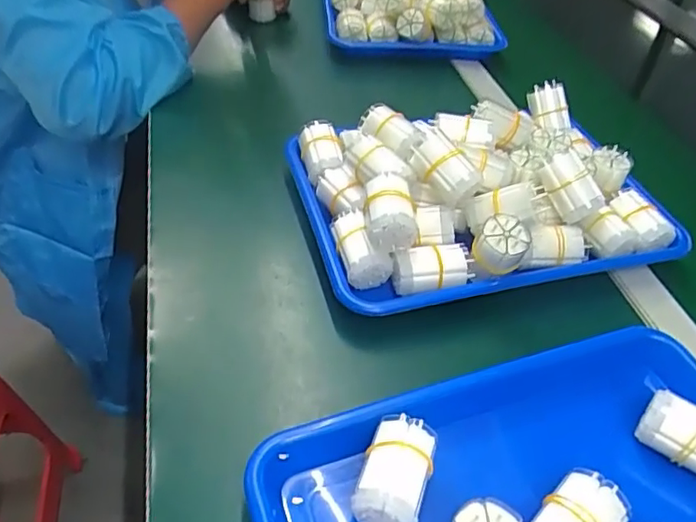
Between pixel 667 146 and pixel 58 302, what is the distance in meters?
1.662

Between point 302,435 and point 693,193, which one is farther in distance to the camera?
point 693,193

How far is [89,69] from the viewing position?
0.616 metres

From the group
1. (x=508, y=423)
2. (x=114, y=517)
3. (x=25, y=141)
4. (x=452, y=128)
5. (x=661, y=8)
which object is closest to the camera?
(x=508, y=423)

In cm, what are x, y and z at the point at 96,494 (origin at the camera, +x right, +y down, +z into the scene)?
(-46.4, 43.0, 110.5)

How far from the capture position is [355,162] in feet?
1.713

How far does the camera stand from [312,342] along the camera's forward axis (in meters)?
0.452

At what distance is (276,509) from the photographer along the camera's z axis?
14.04 inches

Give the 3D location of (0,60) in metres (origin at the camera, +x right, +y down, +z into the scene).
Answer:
(-0.368, -0.212, 0.628)

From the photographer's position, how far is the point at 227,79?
836 millimetres

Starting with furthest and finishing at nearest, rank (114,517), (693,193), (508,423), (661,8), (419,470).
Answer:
1. (693,193)
2. (661,8)
3. (114,517)
4. (508,423)
5. (419,470)

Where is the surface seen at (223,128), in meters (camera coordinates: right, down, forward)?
(-0.156, -0.168, 0.746)

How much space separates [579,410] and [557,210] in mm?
193

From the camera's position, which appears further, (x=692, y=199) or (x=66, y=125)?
(x=692, y=199)

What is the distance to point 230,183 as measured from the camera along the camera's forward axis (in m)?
0.662

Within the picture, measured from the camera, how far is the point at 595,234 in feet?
1.733

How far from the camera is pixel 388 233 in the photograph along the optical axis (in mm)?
455

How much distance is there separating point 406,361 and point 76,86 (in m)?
0.451

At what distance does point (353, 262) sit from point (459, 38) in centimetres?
48.7

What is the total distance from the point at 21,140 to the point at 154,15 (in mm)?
257

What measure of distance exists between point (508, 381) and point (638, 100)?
4.939 ft

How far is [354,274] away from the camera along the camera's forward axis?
47.3 cm

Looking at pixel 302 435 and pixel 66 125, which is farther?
pixel 66 125
